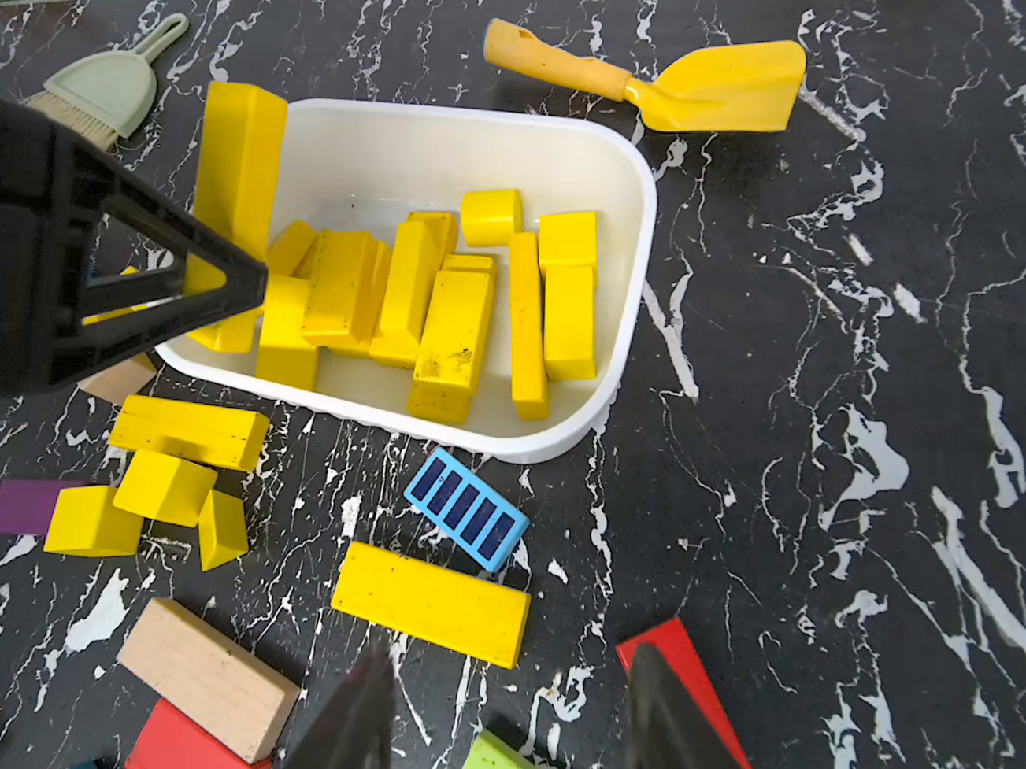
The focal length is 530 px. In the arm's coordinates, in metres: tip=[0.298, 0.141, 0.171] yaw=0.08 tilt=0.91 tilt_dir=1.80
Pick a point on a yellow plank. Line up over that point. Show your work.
Yellow plank: pixel (242, 112)
Spot straight below the gripper: (578, 650)
Offset right in the image ≈ -0.103 m
Offset up in the image ≈ 0.165 m
Image right, in the arm's axes = (cos(yaw), sin(yaw)) = (cos(0.08), sin(0.08)) = (0.997, 0.080)
Image up, in the arm's axes = (-sin(yaw), cos(yaw)) = (-0.080, 0.997)
Move = offset right × image right + offset up × image up = -0.103 × (0.997, 0.080) + 0.165 × (-0.080, 0.997) = (-0.116, 0.156) m
Goal = tip + move = (0.298, 0.141) + (-0.116, 0.156) = (0.182, 0.297) m
Length of the move = √((-0.116)² + 0.156²) = 0.194 m
Lined up before moving (within 0.02 m)? 0.194 ≥ 0.02, so no
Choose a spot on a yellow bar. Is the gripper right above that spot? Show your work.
Yellow bar: pixel (216, 436)
Spot straight below the gripper: (578, 650)
Offset right in the image ≈ -0.194 m
Offset up in the image ≈ 0.097 m
Image right, in the arm's axes = (cos(yaw), sin(yaw)) = (cos(0.08), sin(0.08)) = (0.997, 0.080)
Image up, in the arm's axes = (-sin(yaw), cos(yaw)) = (-0.080, 0.997)
Move = offset right × image right + offset up × image up = -0.194 × (0.997, 0.080) + 0.097 × (-0.080, 0.997) = (-0.201, 0.081) m
Goal = tip + move = (0.298, 0.141) + (-0.201, 0.081) = (0.097, 0.222) m
Length of the move = √((-0.201)² + 0.081²) = 0.217 m
Lined up (within 0.02 m)? 0.217 ≥ 0.02, so no
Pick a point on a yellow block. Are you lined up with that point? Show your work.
Yellow block: pixel (426, 600)
Spot straight below the gripper: (578, 650)
Offset right in the image ≈ -0.068 m
Offset up in the image ≈ 0.018 m
Image right, in the arm's axes = (cos(yaw), sin(yaw)) = (cos(0.08), sin(0.08)) = (0.997, 0.080)
Image up, in the arm's axes = (-sin(yaw), cos(yaw)) = (-0.080, 0.997)
Move = offset right × image right + offset up × image up = -0.068 × (0.997, 0.080) + 0.018 × (-0.080, 0.997) = (-0.069, 0.013) m
Goal = tip + move = (0.298, 0.141) + (-0.069, 0.013) = (0.229, 0.154) m
Length of the move = √((-0.069)² + 0.013²) = 0.070 m
Lined up (within 0.02 m)? 0.070 ≥ 0.02, so no
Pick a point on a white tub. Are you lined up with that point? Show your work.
White tub: pixel (373, 160)
Spot straight below the gripper: (578, 650)
Offset right in the image ≈ -0.111 m
Offset up in the image ≈ 0.251 m
Image right, in the arm's axes = (cos(yaw), sin(yaw)) = (cos(0.08), sin(0.08)) = (0.997, 0.080)
Image up, in the arm's axes = (-sin(yaw), cos(yaw)) = (-0.080, 0.997)
Move = offset right × image right + offset up × image up = -0.111 × (0.997, 0.080) + 0.251 × (-0.080, 0.997) = (-0.131, 0.241) m
Goal = tip + move = (0.298, 0.141) + (-0.131, 0.241) = (0.167, 0.382) m
Length of the move = √((-0.131)² + 0.241²) = 0.274 m
Lined up (within 0.02 m)? 0.274 ≥ 0.02, so no
